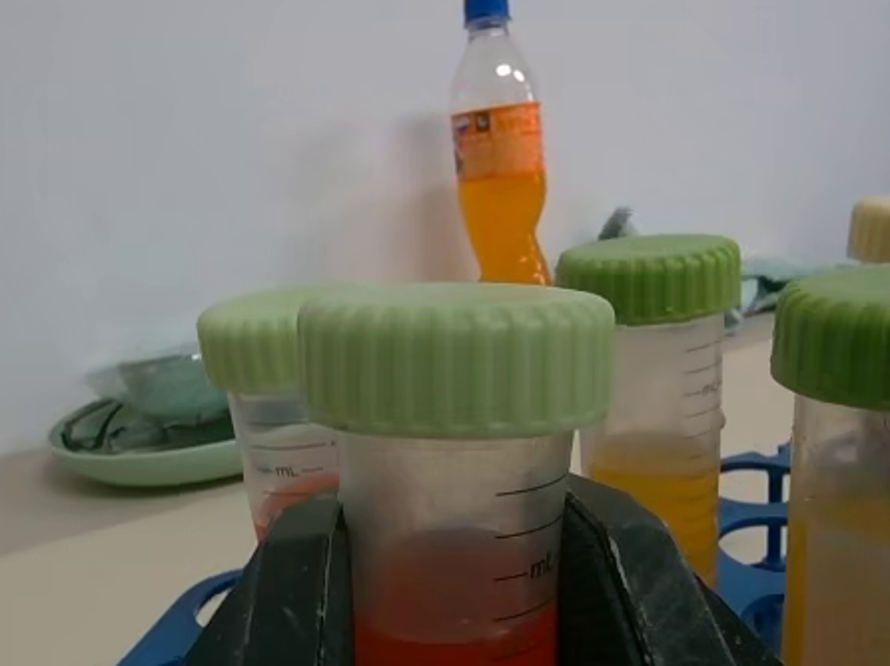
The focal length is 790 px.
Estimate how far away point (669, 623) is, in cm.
6.6
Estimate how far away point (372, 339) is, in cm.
7.3
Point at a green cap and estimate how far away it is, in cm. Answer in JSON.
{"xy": [440, 359], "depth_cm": 7.1}
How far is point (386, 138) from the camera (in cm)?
59.4
